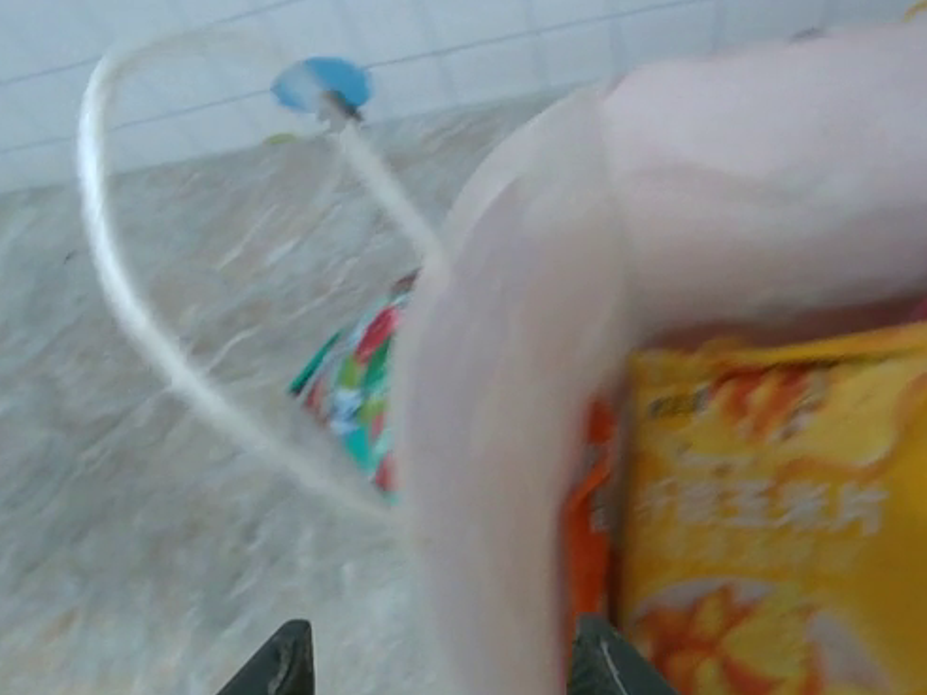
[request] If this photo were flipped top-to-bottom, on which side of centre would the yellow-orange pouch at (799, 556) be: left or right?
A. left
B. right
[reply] B.
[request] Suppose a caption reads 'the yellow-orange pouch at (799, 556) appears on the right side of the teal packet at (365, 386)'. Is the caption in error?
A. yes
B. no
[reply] B.
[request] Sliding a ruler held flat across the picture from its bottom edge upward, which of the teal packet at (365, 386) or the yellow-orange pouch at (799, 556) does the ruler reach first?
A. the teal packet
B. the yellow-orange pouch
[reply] B.
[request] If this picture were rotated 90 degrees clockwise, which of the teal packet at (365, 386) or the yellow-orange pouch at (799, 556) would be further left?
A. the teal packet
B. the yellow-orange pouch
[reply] B.
